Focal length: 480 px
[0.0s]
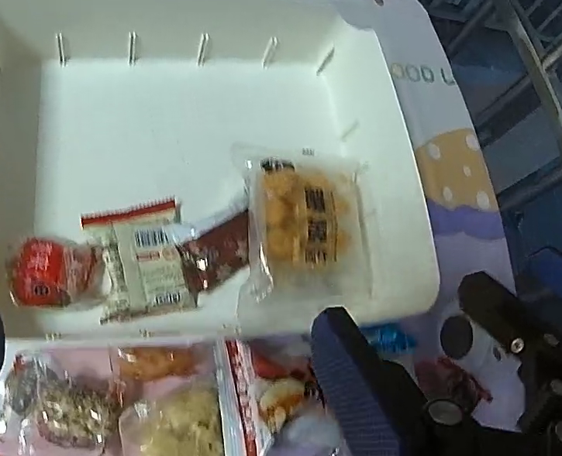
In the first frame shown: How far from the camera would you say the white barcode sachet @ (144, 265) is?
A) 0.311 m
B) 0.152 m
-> A
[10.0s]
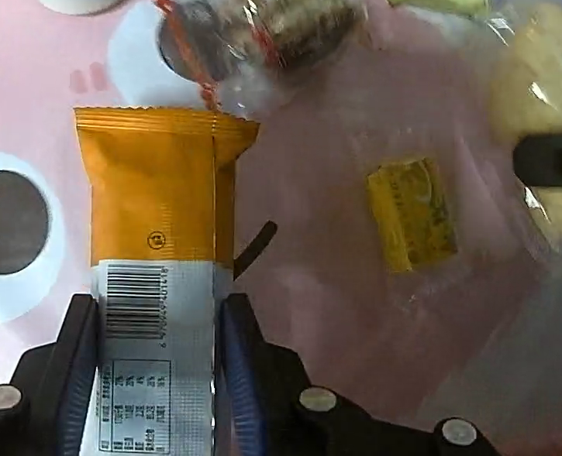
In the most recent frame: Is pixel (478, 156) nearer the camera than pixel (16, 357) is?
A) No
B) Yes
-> A
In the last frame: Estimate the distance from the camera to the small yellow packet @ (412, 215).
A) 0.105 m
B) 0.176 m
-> B
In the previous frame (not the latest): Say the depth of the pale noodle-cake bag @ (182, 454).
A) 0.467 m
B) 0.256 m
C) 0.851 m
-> B
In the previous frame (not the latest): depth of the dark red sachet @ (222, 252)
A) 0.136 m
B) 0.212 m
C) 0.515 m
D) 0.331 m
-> D
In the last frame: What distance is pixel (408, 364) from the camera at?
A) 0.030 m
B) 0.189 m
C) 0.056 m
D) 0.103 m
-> B
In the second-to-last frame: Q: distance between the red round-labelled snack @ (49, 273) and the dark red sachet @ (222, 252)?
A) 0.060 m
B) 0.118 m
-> B
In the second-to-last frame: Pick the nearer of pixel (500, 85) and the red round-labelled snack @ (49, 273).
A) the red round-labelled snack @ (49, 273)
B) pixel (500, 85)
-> A
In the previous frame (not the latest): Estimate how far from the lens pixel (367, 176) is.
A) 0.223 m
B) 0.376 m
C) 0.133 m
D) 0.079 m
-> B
